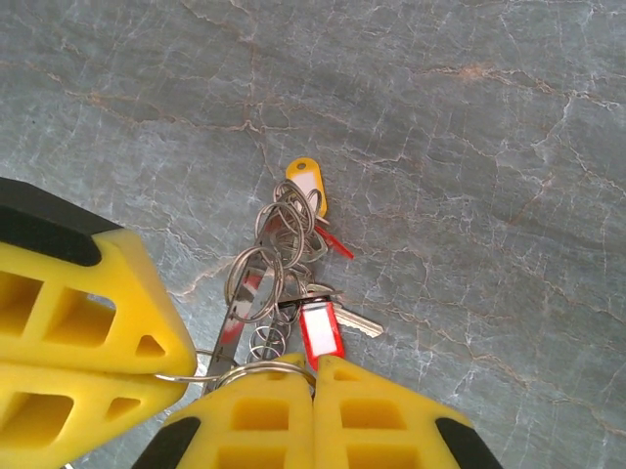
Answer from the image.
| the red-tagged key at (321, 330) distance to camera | 0.224 m. |
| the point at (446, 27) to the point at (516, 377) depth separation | 0.042 m. |
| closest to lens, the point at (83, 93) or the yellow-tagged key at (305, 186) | The yellow-tagged key at (305, 186). |
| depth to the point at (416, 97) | 0.250 m. |
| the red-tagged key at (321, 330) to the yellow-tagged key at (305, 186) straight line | 0.090 m. |
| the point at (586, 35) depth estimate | 0.241 m. |
